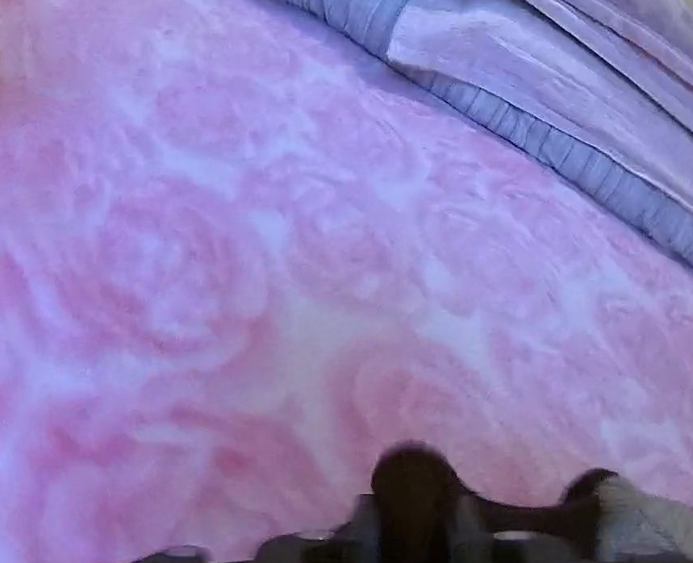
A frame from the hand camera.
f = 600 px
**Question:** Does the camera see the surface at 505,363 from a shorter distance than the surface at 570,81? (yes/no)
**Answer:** yes

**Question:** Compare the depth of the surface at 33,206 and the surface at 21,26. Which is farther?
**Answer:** the surface at 21,26

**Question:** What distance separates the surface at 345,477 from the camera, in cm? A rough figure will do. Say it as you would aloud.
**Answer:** twenty centimetres

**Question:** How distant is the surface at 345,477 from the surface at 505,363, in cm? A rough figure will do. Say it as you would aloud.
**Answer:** fourteen centimetres

